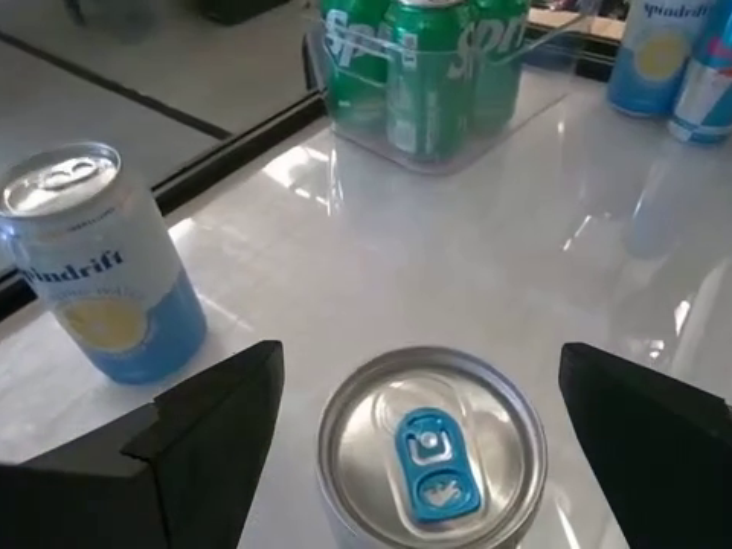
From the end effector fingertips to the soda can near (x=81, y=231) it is 17 cm.
